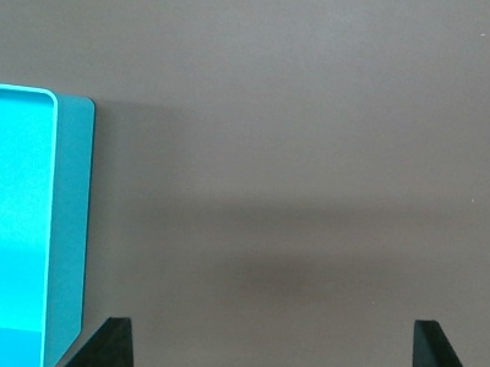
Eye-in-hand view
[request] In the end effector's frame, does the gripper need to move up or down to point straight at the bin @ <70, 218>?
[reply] down
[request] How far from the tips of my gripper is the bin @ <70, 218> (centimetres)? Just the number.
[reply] 41.2
